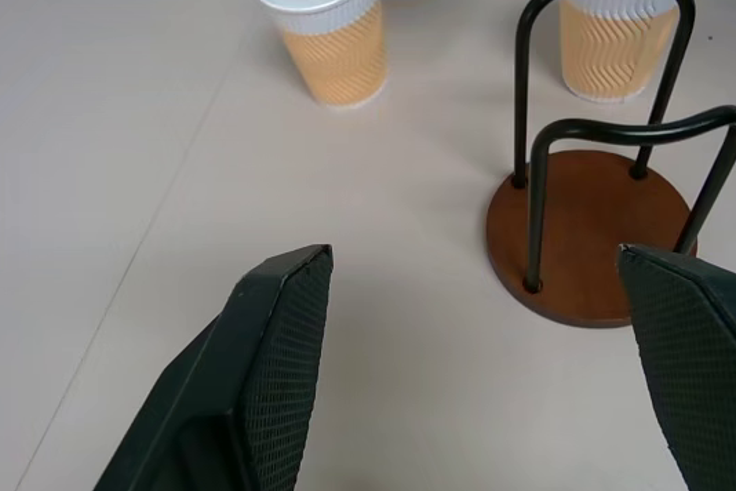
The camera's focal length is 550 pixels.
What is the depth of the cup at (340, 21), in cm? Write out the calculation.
Physical size ≈ 6.0 cm
Edges: (279, 26), (381, 18)
Size in the image = √((381 - 279)² + (26 - 18)²) = 102 px
Distance from the camera = focal length · physical size / size in the image = 550 · 6.0 / 102 = 32.4 cm
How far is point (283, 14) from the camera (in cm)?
29.9
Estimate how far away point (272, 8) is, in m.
0.299
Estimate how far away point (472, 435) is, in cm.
23.5
